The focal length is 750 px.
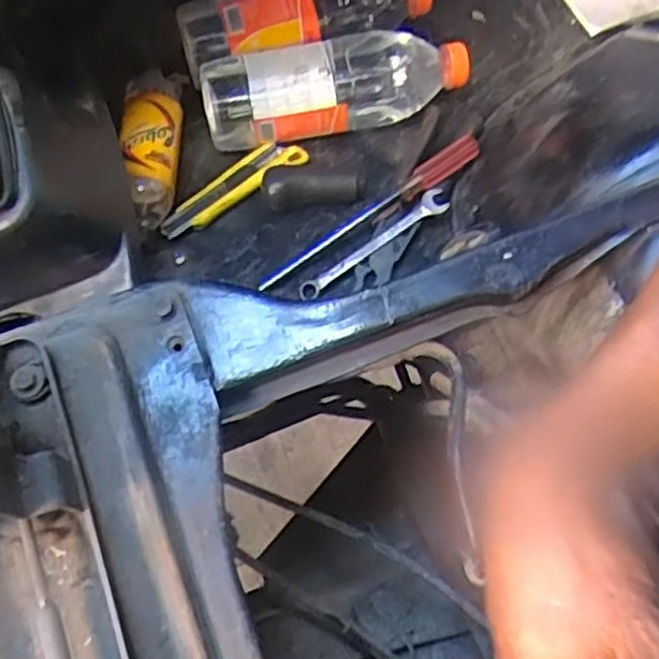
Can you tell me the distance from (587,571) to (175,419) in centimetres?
22.0

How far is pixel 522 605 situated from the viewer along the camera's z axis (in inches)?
12.47

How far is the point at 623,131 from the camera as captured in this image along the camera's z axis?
52.7 centimetres

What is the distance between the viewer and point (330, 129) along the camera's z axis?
0.711 m

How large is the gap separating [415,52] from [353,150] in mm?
107

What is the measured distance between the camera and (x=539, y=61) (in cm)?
75.5

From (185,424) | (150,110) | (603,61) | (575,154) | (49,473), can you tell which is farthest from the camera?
(150,110)

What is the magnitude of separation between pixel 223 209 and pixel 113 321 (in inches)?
11.26

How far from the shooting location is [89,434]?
39.9cm

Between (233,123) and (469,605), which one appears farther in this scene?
(233,123)

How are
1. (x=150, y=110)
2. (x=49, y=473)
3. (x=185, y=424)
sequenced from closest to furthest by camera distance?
(x=49, y=473) < (x=185, y=424) < (x=150, y=110)

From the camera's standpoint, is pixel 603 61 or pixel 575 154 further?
pixel 603 61

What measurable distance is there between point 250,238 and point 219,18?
0.713ft

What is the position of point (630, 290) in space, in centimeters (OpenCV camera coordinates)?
(18.1, -2.4, 45.8)

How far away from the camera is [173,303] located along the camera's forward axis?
43.1 centimetres

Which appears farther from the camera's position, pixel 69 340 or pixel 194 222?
pixel 194 222

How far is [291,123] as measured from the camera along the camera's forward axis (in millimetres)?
695

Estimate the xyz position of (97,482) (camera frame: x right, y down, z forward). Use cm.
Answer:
(-12.2, 8.0, 39.4)

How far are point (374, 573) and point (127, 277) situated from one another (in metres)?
0.346

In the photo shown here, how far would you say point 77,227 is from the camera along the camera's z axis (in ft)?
1.707

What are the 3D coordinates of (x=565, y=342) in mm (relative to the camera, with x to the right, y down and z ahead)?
(171, 10, 552)

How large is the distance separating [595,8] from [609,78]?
1.147 meters

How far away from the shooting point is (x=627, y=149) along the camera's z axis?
0.515 metres
